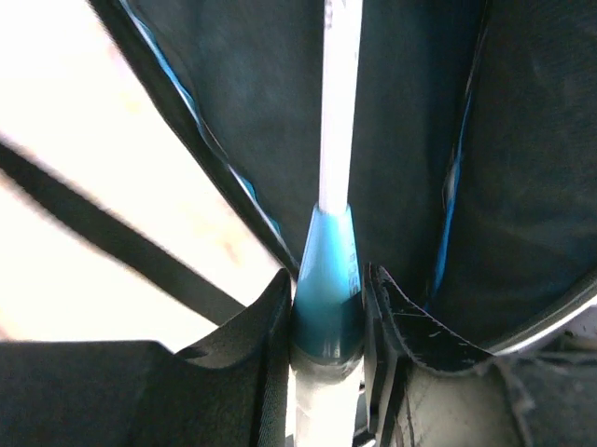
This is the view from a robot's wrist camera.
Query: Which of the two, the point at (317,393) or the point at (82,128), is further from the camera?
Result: the point at (82,128)
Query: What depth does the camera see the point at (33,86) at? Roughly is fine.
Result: approx. 9 inches
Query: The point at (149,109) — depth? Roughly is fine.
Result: approx. 10 inches
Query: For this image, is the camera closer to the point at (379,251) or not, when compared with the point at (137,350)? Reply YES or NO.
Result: NO
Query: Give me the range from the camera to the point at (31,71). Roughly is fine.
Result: approx. 9 inches
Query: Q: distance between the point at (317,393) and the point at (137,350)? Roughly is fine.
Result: approx. 4 inches
